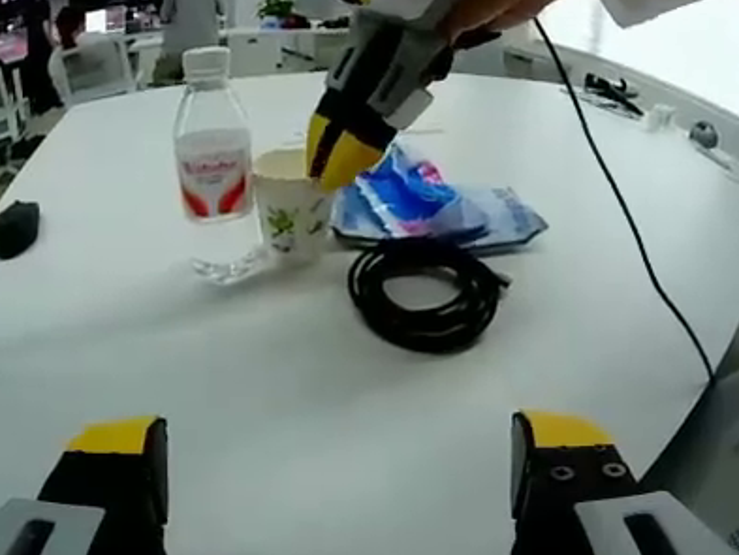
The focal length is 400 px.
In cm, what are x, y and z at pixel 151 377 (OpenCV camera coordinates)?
(-13.8, 6.7, 22.4)

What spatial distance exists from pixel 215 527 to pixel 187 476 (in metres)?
0.033

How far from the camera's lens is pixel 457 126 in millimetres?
697

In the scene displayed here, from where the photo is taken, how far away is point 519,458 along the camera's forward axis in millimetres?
98

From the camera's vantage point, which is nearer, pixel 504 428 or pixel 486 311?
pixel 504 428

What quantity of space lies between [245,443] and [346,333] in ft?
0.346

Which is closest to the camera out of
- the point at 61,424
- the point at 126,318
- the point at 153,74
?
the point at 61,424

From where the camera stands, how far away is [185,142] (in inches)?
8.85

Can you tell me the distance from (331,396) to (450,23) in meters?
0.240

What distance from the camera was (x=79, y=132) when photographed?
0.593 m

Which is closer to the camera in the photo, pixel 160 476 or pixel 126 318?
pixel 160 476

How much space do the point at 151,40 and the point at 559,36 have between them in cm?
317.6

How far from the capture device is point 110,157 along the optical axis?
49.4 centimetres

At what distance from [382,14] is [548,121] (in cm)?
80.7

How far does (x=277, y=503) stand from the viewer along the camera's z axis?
176mm

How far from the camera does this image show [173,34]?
2.105 metres

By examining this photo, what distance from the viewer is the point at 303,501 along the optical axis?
0.585ft

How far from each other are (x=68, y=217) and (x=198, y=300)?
236mm

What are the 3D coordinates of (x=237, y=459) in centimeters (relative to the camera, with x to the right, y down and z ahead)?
(-6.9, 10.0, 19.2)

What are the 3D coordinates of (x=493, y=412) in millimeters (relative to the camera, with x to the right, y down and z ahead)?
(78, 85, 230)

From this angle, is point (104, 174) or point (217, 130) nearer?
point (217, 130)

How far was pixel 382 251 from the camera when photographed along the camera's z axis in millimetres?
334

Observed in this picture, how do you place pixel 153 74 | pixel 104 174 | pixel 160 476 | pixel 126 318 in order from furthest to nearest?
pixel 153 74
pixel 104 174
pixel 126 318
pixel 160 476
